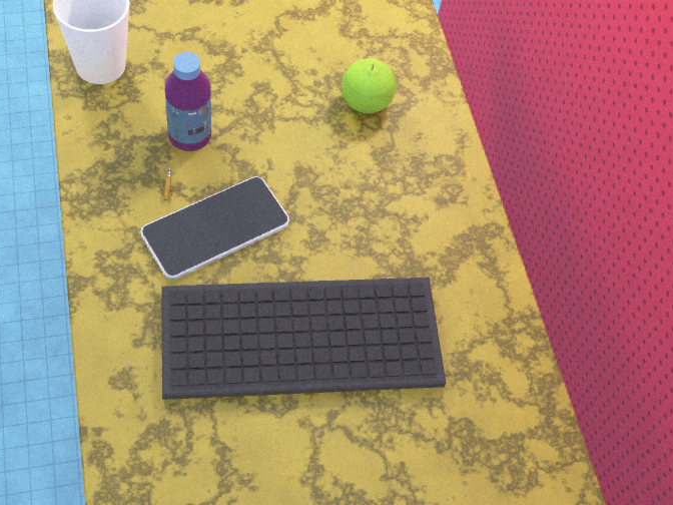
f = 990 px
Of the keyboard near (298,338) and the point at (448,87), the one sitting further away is the point at (448,87).
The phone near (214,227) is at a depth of 114 centimeters.
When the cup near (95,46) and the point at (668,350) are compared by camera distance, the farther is the point at (668,350).
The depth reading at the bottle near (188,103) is 112 centimeters.
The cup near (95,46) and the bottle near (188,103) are 15 centimeters apart.
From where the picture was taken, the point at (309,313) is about 109 centimeters away.
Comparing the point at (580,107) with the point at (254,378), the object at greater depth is the point at (580,107).
